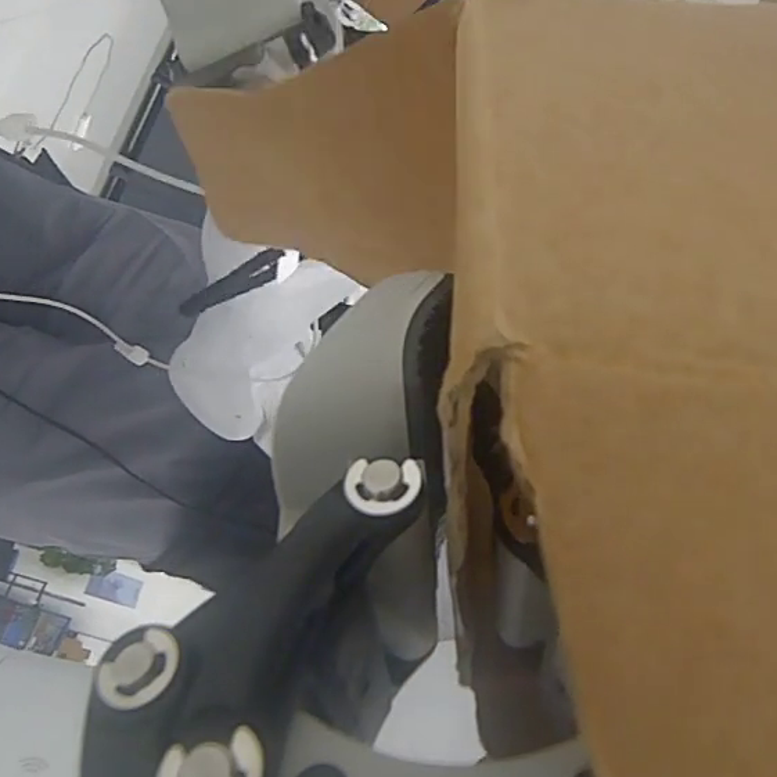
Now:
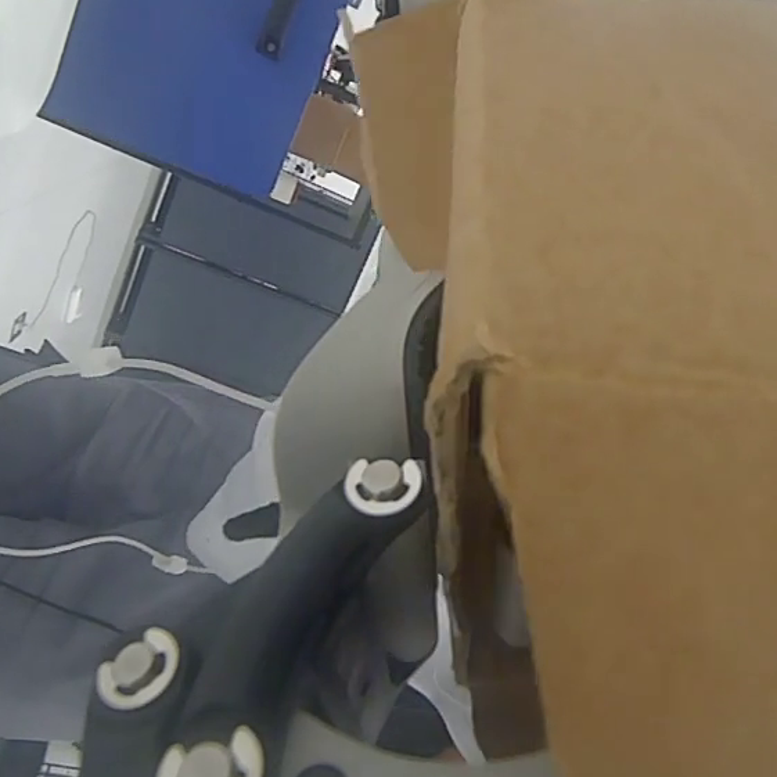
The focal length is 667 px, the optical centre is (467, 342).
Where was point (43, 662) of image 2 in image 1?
[9, 462]
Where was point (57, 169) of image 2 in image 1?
out of view
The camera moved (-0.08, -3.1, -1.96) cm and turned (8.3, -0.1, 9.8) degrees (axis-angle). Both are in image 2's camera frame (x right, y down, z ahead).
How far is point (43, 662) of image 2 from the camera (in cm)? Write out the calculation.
Match in image 1: (9, 462)
Lens distortion: too large to triangulate
Depth by eye: about 68.1 cm
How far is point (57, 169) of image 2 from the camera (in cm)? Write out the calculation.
Match in image 1: out of view, so can't triangulate
Depth by eye: about 263.4 cm
